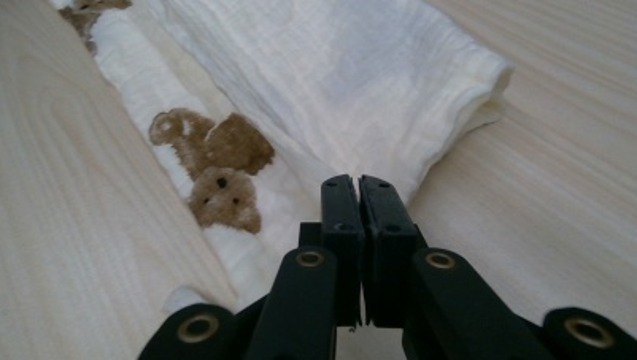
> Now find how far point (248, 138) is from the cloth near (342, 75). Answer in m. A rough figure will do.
0.06 m
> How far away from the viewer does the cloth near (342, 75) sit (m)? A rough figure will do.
0.17 m
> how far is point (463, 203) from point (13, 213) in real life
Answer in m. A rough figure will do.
0.19 m
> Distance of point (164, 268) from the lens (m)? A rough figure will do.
0.13 m
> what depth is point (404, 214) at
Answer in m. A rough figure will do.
0.08 m
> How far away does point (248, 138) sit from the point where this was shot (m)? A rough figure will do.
0.16 m
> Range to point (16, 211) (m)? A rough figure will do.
0.15 m
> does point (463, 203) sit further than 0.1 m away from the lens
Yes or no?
Yes
